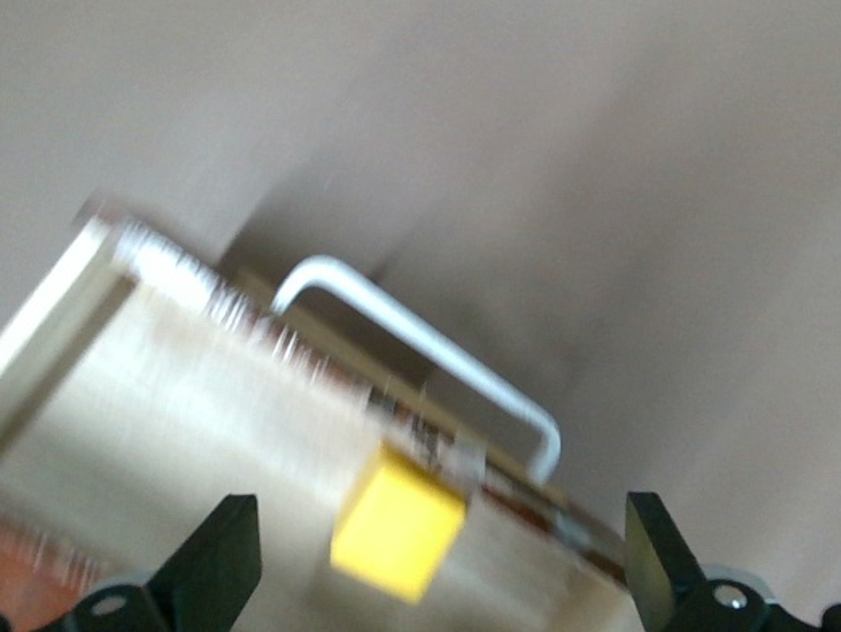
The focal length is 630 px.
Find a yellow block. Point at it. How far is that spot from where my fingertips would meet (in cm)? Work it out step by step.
Where the fingertips would meet: at (442, 509), depth ≈ 16.4 cm
Yellow block: at (400, 523), depth ≈ 29.0 cm
Forward = object depth - fingertip depth = 29.0 - 16.4 = 12.6 cm
Right of the fingertips ≈ -2.8 cm
Down from the fingertips ≈ 5.4 cm
Distance = √(forward² + right² + down²) = √(12.6² + (-2.8)² + 5.4²) = 14.0 cm
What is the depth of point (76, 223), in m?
0.419
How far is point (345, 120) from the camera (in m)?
0.442
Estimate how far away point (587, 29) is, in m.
0.464
